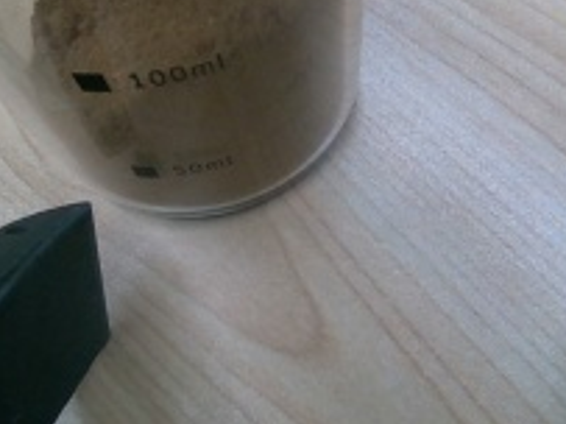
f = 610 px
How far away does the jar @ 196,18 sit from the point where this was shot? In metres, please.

~0.063 metres

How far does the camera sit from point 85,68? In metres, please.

~0.068 metres

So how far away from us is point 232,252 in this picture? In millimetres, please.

~106 millimetres

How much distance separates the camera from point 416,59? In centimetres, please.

~11.9 centimetres

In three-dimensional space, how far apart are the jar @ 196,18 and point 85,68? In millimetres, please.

~14 millimetres

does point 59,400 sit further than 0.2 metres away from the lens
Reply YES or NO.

NO

